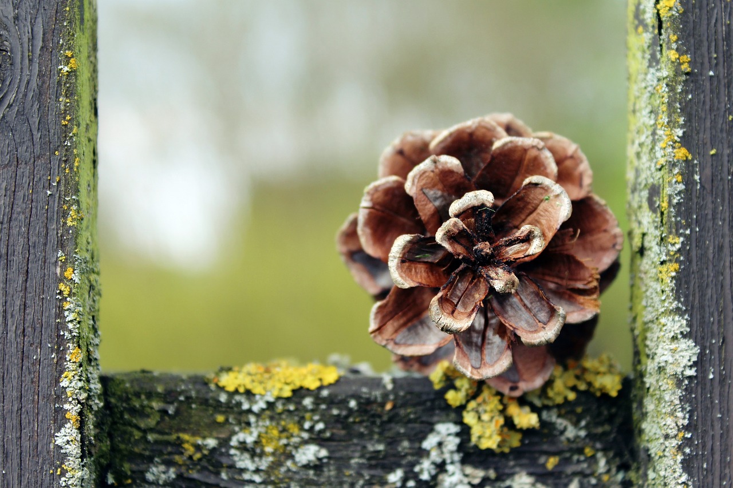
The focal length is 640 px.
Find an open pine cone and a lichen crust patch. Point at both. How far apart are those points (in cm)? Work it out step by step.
Open pine cone: pixel (482, 250), depth ≈ 13.7 cm
Lichen crust patch: pixel (515, 412), depth ≈ 14.7 cm
Offset in the image plane ≈ 3.9 cm
Depth offset = 14.7 − 13.7 = 1.0 cm
Total distance = √(offset in the image plane² + depth offset²) = √(3.9² + 1.0²) = 4.0 cm
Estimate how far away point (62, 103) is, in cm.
13.8
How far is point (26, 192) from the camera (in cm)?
13.6
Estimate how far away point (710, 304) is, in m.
0.135
